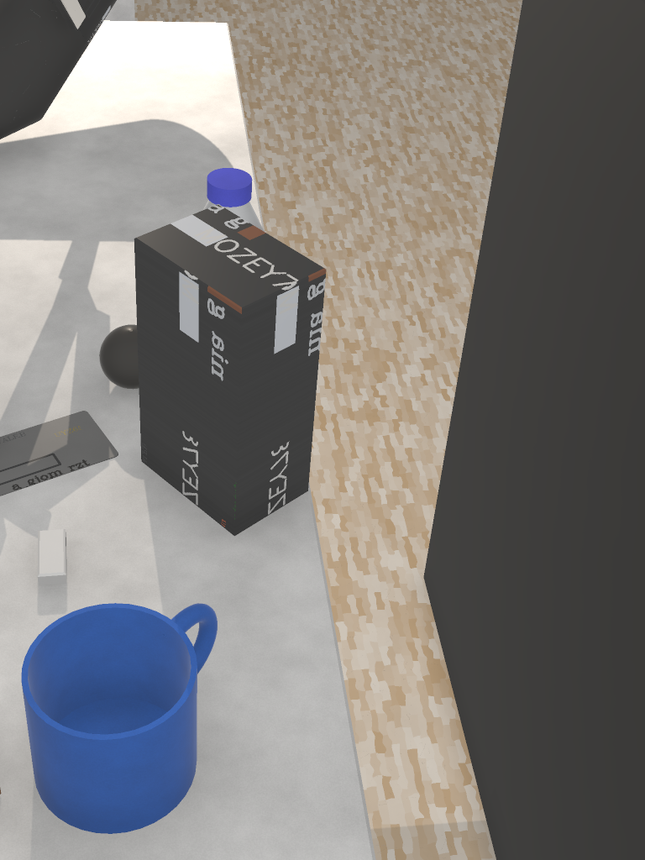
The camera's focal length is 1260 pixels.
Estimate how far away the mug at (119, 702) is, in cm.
61.3
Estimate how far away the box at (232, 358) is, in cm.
77.6
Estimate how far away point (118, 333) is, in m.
0.868
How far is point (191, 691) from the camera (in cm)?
59.6
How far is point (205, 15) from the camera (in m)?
3.814
